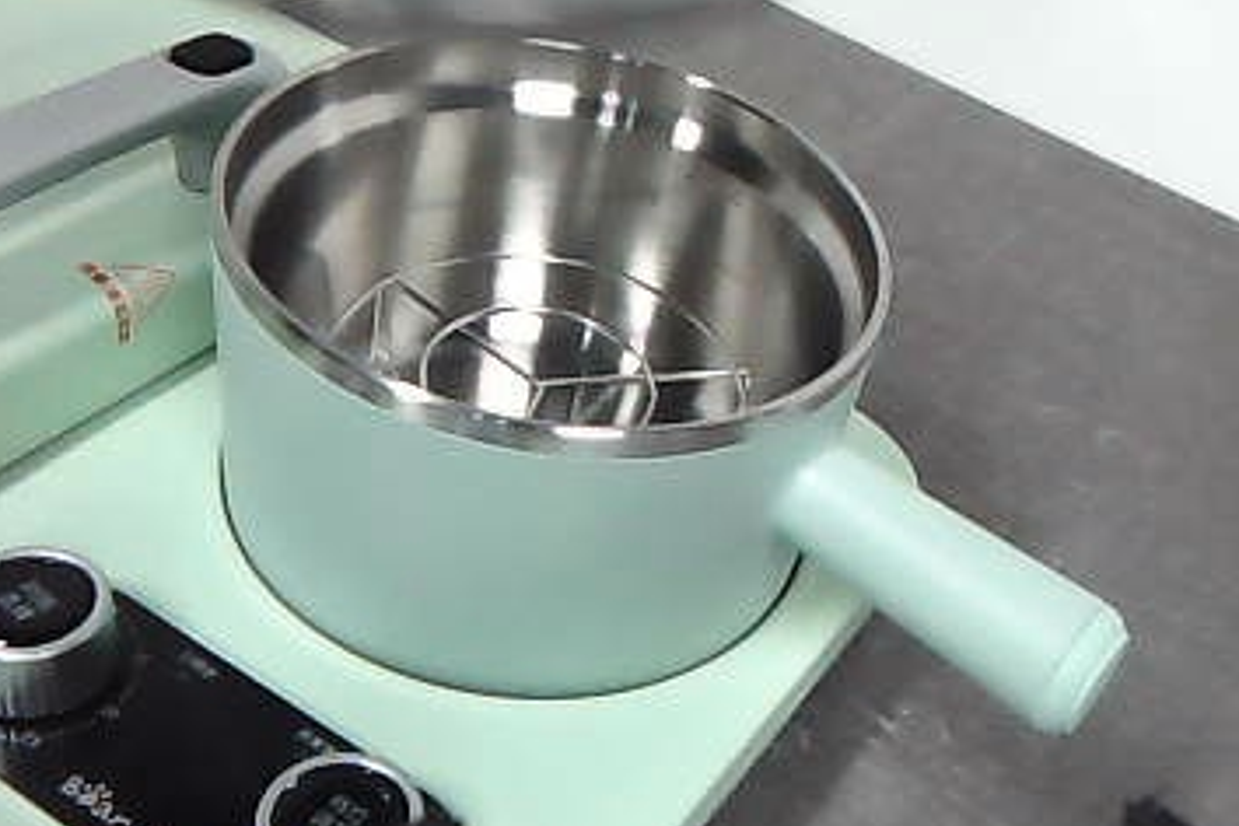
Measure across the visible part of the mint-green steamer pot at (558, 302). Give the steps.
Physical span ~ 15.5 cm
Edges: (654, 676), (692, 78)
Apparent span = sqrt((692 - 654)**2 + (676 - 78)**2) = 599 px
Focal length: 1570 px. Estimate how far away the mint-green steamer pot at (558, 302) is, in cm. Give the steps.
Distance from the camera = focal length * physical span / apparent span = 1570 * 15.5 / 599 = 40.6 cm
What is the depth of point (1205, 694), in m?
0.50
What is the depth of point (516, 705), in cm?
36.8
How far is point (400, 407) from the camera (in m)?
0.32
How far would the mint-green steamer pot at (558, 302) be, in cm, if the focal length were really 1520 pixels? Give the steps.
Distance from the camera = focal length * physical span / apparent span = 1520 * 15.5 / 599 = 39.3 cm
